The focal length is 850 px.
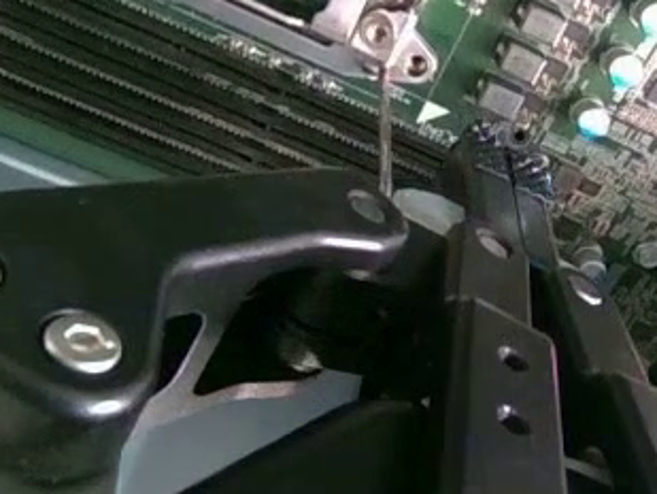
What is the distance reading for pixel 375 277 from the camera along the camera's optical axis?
0.109m

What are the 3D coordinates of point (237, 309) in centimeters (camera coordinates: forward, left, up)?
(10.9, 1.1, -0.8)

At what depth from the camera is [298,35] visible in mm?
204

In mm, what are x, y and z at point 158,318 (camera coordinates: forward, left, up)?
(80, 16, -7)

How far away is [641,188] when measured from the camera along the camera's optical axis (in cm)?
21.9

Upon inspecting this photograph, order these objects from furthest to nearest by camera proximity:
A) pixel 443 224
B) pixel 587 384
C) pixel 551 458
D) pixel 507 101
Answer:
1. pixel 507 101
2. pixel 443 224
3. pixel 587 384
4. pixel 551 458

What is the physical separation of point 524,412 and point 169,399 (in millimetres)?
38

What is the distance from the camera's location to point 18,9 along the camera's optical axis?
205 millimetres

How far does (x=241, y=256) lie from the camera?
94 mm

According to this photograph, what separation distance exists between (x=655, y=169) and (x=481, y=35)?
6.0 centimetres

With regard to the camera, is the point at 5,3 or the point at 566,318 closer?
the point at 566,318

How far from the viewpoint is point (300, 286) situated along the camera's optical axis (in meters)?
0.106

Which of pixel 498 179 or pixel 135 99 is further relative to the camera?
pixel 135 99

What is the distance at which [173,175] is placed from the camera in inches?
8.93

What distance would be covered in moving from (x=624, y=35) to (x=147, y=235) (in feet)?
0.491

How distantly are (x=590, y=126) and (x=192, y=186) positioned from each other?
0.429ft

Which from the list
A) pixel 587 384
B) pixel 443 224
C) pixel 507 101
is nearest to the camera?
pixel 587 384

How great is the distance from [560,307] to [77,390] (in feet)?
0.222

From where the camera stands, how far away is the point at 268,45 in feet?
0.682

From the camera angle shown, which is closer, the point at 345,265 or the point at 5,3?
the point at 345,265

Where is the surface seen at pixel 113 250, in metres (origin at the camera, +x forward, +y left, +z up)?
(0.086, 0.021, 0.000)

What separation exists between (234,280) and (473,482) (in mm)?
37

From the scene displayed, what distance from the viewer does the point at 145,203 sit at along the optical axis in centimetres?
9.4
